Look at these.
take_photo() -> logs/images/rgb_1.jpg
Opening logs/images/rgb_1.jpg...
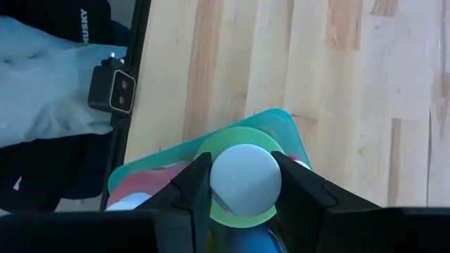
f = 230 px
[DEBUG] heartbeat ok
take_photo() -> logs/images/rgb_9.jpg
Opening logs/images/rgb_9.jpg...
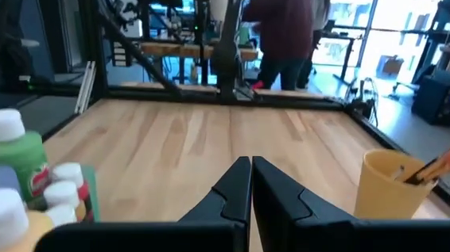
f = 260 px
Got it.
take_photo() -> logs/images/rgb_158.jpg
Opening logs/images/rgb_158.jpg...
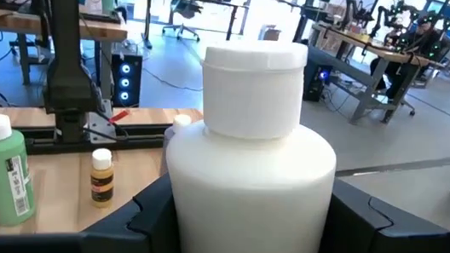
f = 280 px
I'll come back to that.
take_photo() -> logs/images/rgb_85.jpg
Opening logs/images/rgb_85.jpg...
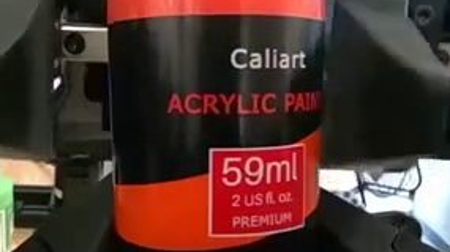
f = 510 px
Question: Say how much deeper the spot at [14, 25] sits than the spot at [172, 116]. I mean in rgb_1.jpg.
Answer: 17.8 centimeters

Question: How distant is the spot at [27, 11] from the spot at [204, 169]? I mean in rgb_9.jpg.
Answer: 348.3 centimeters

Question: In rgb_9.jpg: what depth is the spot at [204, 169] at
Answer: 46.6 centimeters

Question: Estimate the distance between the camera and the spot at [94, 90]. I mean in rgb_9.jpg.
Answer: 73.9 centimeters

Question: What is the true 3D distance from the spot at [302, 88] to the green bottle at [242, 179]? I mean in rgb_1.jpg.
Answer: 22.6 centimeters

